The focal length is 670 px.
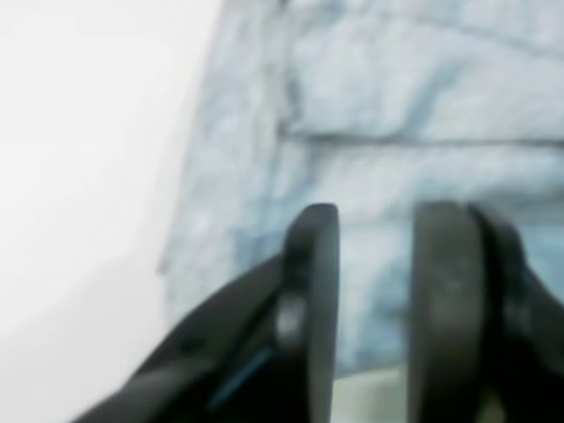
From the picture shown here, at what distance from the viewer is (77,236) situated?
7.24 inches

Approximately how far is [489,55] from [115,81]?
9.5cm

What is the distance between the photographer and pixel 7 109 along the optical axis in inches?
7.11

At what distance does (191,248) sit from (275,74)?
0.05 metres

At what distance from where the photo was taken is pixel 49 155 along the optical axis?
0.18 meters

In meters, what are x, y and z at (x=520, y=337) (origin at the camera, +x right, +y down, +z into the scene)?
(0.031, 0.017, 0.083)

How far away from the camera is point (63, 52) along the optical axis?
0.18 m

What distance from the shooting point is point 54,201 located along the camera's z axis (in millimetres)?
183

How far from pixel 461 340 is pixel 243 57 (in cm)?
11.1

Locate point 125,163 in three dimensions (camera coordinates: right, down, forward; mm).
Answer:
(-39, -12, 184)

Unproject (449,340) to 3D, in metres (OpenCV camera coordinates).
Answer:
(0.023, 0.017, 0.087)

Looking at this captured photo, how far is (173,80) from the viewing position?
18.3cm

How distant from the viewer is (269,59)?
173mm

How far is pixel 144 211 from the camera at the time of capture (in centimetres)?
18.5

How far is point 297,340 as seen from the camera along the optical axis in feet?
0.29

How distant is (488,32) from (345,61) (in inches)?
1.49

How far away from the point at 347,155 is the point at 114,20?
0.217ft
